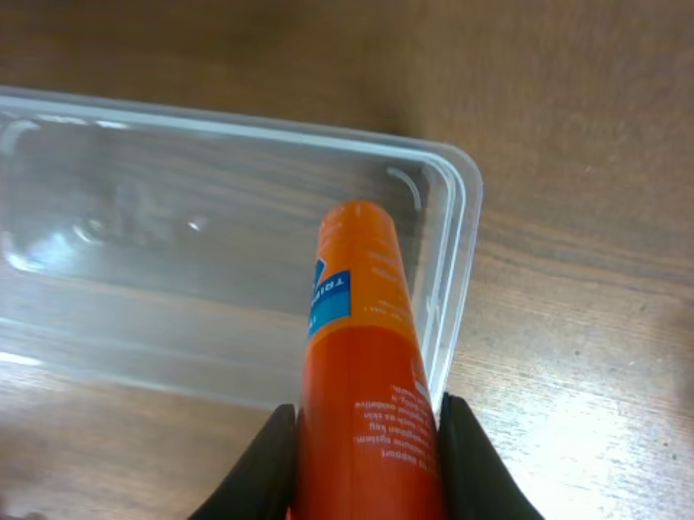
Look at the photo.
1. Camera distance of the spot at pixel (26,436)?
37.0 cm.
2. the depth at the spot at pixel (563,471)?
32.7 cm.
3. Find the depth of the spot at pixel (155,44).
29.2 cm.
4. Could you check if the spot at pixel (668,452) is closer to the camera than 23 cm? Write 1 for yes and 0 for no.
0
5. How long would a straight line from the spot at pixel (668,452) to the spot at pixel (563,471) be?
7.0 cm.
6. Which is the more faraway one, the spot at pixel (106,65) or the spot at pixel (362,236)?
The spot at pixel (106,65).
